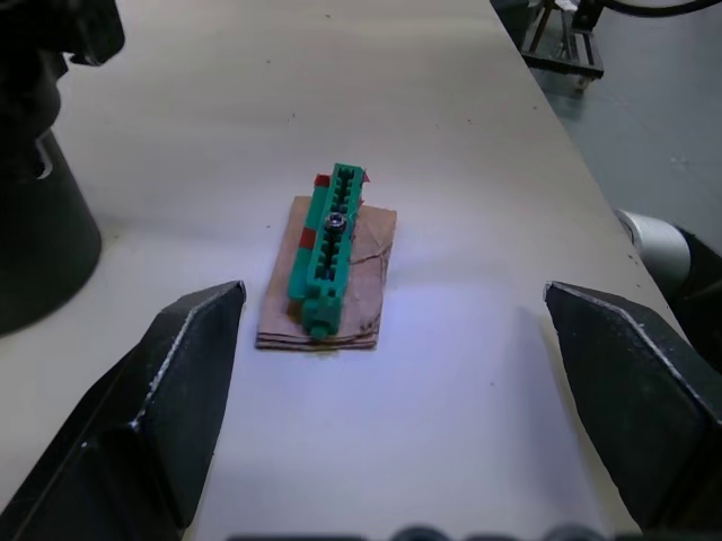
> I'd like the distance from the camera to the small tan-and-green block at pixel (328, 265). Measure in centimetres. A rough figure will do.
10 cm.
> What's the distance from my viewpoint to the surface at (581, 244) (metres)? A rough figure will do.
0.13 m.
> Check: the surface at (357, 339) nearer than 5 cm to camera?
No.
